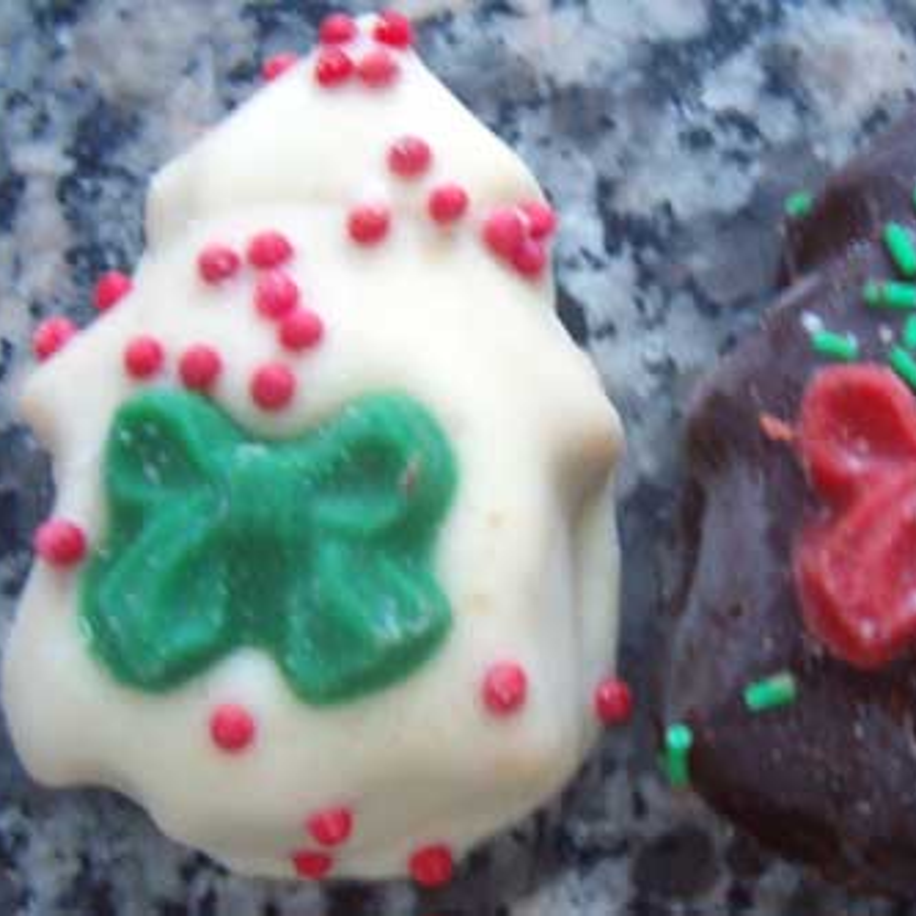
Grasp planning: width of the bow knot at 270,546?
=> 2.2 cm
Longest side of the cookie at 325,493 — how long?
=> 5.6 cm
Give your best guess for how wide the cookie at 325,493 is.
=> 3.7 cm
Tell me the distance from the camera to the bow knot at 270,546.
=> 17.9 cm
